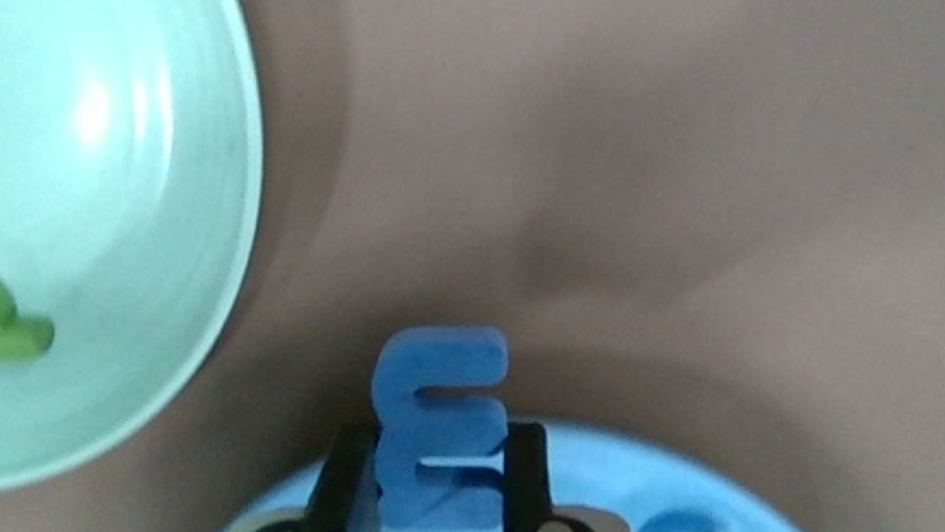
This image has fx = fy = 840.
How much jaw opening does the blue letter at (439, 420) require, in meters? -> 0.023
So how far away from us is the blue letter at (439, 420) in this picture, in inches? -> 5.8
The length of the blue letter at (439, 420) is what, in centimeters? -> 3.8
